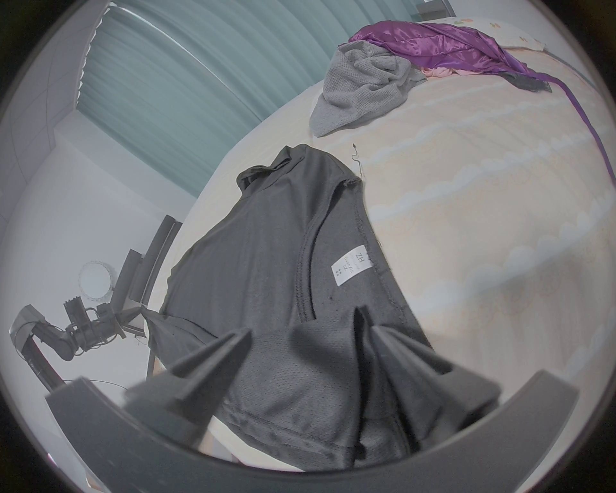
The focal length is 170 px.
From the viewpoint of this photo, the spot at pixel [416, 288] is 93 mm away.
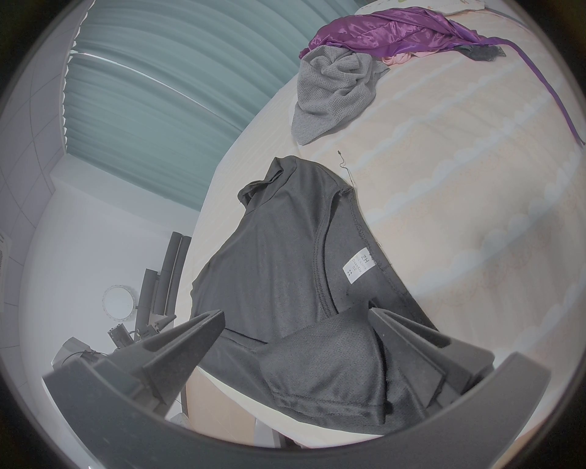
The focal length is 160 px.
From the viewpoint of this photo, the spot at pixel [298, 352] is 130 mm away.
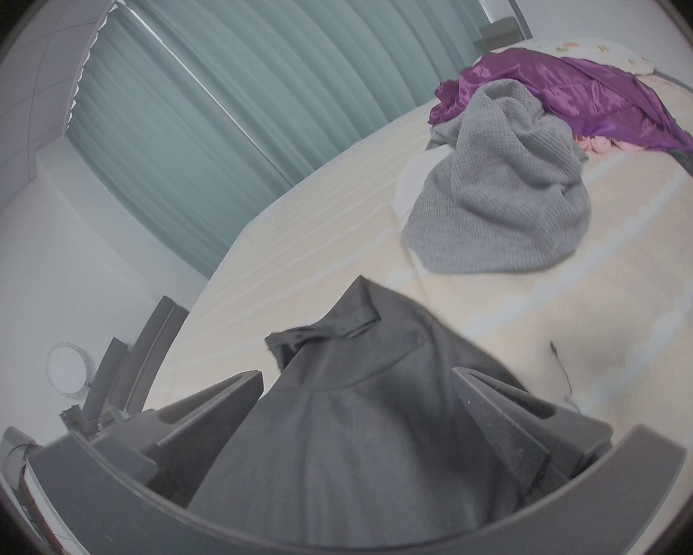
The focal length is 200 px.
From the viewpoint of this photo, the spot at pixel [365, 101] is 961 mm away.
